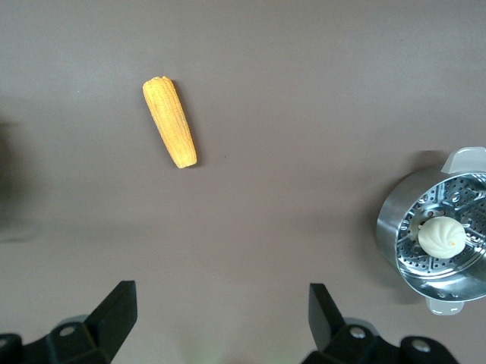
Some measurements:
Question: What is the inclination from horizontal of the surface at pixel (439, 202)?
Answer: approximately 2 degrees

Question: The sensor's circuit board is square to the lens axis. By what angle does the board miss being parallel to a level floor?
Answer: approximately 14 degrees

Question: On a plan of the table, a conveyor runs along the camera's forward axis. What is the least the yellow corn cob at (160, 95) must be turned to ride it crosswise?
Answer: approximately 71 degrees

